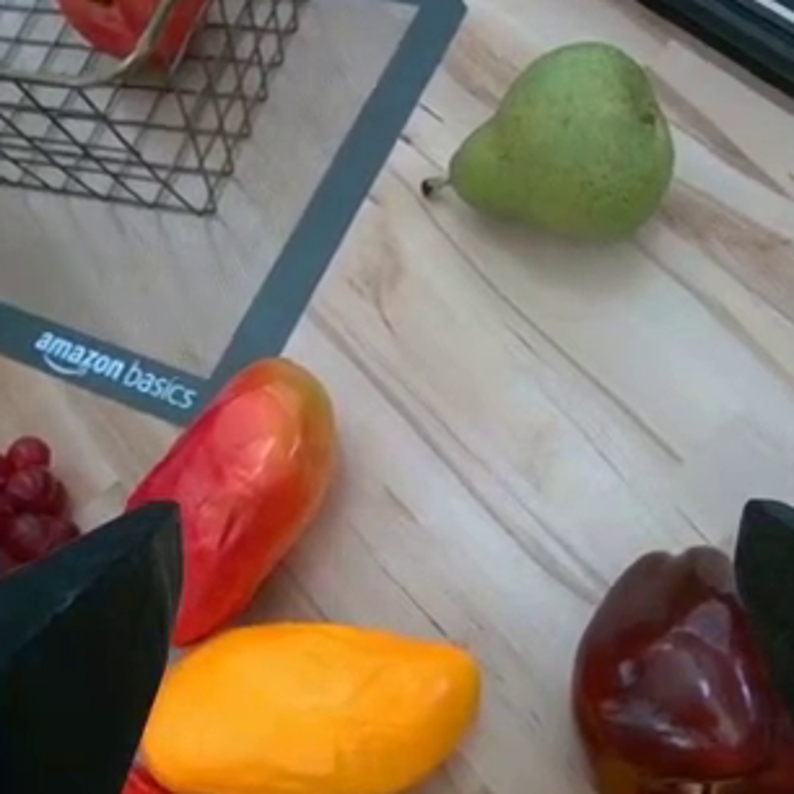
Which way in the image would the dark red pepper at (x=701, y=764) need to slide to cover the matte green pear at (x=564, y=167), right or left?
left
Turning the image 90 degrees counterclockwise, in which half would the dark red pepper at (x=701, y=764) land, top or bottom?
top
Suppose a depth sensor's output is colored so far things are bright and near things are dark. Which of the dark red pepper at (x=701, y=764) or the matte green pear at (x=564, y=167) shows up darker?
the dark red pepper
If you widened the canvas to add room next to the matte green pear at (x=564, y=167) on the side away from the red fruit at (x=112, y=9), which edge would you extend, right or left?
right
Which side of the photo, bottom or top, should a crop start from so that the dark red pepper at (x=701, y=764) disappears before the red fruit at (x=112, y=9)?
bottom
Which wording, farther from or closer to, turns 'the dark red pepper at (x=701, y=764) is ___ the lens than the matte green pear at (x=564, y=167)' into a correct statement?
closer to
